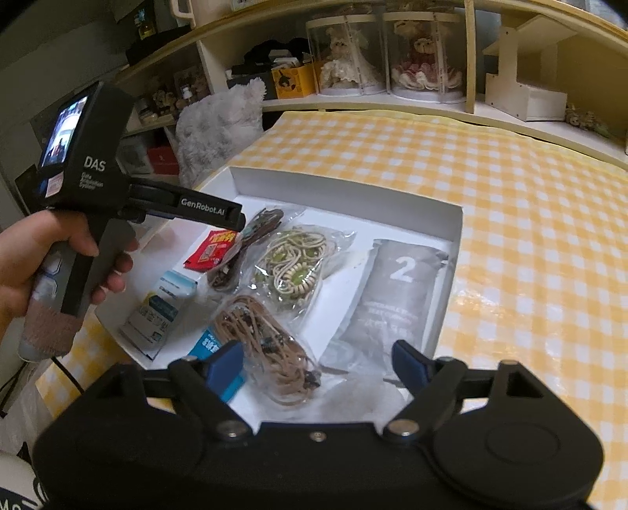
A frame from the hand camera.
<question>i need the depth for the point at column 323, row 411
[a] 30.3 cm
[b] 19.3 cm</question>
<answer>[b]</answer>
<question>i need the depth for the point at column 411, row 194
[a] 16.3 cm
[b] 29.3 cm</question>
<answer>[b]</answer>
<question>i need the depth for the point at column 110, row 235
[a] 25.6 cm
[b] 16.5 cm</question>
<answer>[b]</answer>
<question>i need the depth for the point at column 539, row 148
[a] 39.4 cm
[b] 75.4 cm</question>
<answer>[a]</answer>
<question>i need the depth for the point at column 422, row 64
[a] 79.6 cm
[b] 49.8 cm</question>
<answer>[b]</answer>
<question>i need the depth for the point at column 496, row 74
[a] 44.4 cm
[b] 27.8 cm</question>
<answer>[a]</answer>
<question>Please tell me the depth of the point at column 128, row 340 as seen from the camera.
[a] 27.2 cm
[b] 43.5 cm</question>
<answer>[a]</answer>
